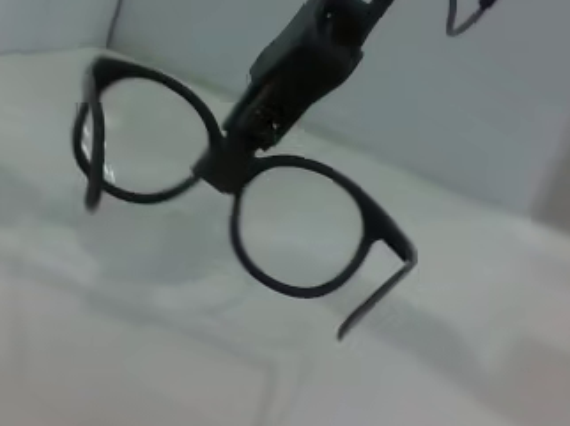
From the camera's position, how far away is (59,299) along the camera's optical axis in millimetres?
460

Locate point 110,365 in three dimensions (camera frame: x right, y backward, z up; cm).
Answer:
(-6.8, -42.5, -6.0)

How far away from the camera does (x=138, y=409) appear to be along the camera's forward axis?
1.318ft

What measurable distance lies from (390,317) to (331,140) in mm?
335

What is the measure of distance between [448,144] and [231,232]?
1.025 ft

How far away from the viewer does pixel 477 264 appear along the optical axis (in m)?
0.711

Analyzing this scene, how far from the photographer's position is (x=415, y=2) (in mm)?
846

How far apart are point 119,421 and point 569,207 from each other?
1.813 feet

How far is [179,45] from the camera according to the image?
0.911m

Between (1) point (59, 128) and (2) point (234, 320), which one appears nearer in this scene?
(2) point (234, 320)

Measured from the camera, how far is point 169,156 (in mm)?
702

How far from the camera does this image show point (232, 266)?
56.4 centimetres

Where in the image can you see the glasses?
(236, 193)

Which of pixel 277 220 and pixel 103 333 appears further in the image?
pixel 277 220

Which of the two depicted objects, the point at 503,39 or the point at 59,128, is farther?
the point at 503,39

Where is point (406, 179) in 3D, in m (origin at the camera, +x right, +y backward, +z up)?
(0.094, -0.853, 0.027)

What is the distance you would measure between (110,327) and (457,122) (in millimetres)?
472

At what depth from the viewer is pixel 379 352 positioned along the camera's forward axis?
0.526m
